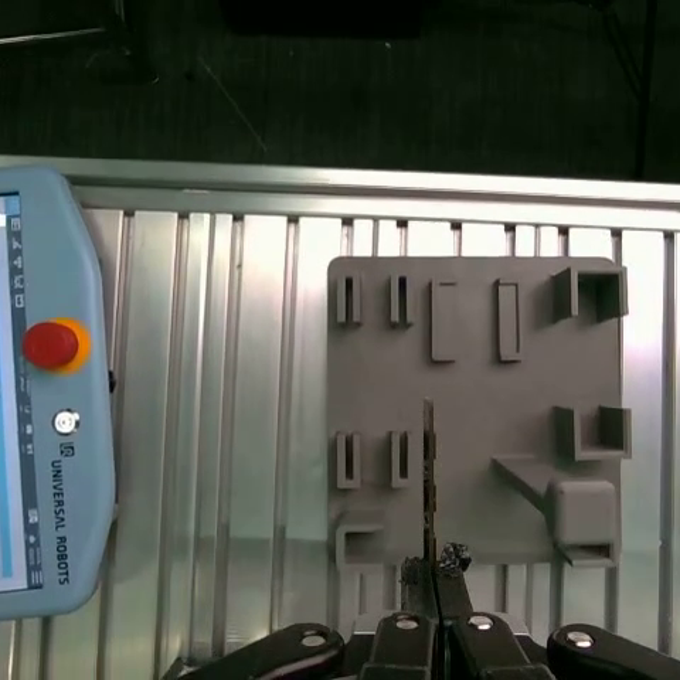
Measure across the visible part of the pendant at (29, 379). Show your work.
Real size ≈ 29.1 cm
Endpoints: (29, 167), (29, 616)
Size in the image = 616 - 167 = 449 px
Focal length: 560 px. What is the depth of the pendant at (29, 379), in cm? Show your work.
Distance from the camera = focal length * real size / size in the image = 560 * 29.1 / 449 = 36.3 cm
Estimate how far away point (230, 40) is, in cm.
122.1
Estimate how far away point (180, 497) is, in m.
0.392
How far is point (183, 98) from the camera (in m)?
1.217
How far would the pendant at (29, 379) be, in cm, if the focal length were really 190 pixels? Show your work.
Distance from the camera = focal length * real size / size in the image = 190 * 29.1 / 449 = 12.3 cm
